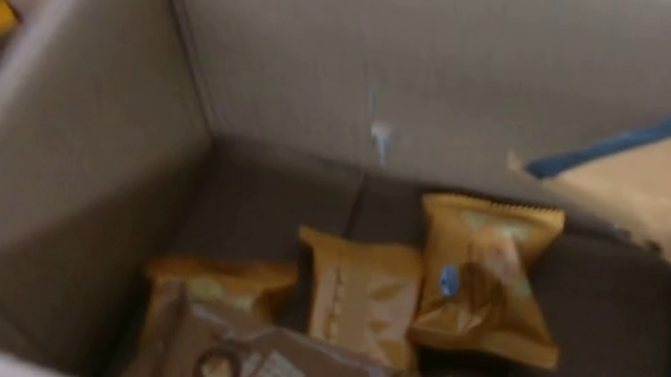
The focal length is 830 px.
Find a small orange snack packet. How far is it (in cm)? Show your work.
Pixel: (367, 290)
Endpoints: (353, 351), (361, 243)
Size in pixels = sqrt((361 - 353)^2 + (351 - 243)^2) = 108 px
Actual size ≈ 4.9 cm
Depth = focal length * actual size / size in pixels = 830 * 4.9 / 108 = 37.7 cm
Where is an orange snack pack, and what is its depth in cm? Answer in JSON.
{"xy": [256, 288], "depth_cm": 35.7}
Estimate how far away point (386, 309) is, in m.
0.36
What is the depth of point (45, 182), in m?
0.28
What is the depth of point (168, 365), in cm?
33.2
